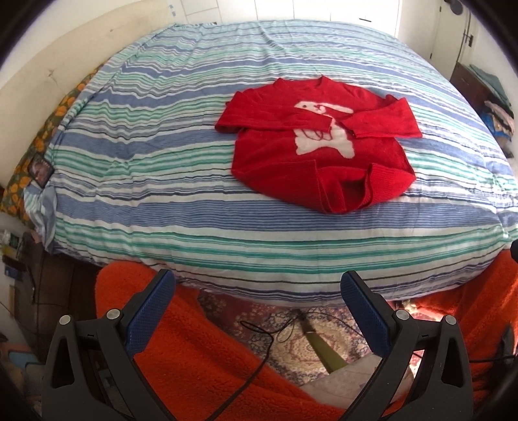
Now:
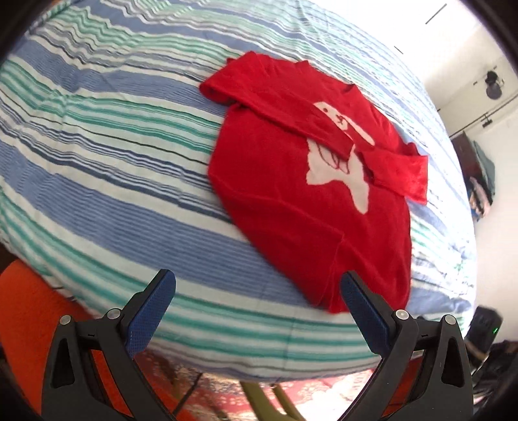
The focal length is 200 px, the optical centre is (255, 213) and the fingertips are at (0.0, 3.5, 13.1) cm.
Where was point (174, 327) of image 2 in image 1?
[231, 259]
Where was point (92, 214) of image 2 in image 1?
[172, 213]
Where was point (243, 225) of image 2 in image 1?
[265, 191]
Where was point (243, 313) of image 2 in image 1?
[277, 243]
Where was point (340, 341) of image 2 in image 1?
[363, 253]
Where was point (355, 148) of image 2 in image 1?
[335, 121]
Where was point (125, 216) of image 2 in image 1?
[193, 208]
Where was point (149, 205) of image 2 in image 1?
[206, 197]
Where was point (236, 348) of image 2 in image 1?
[278, 268]
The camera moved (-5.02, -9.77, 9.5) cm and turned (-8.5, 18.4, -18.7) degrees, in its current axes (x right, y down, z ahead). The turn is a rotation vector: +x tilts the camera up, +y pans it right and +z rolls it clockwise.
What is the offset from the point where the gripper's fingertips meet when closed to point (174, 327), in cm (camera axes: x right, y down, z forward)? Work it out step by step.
In image 1: (231, 259)
Lens distortion: too large to triangulate
Depth by eye: about 13.8 cm
Right of the camera: about -6.9 cm
Down from the camera: about 9.6 cm
Offset = (right, down, depth) - fingertips = (-6.9, 9.6, 13.8) - (0.0, 3.5, 13.1) = (-6.9, 6.1, 0.7) cm
Between the fingers? no
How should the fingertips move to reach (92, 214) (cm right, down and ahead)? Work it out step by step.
In image 1: (172, 213)
Lens distortion: too large to triangulate
Depth by eye: about 14.2 cm
Right of the camera: about -15.5 cm
Down from the camera: about 0.1 cm
Offset = (right, down, depth) - fingertips = (-15.5, 0.1, 14.2) - (0.0, 3.5, 13.1) = (-15.5, -3.4, 1.1) cm
Between the fingers? no
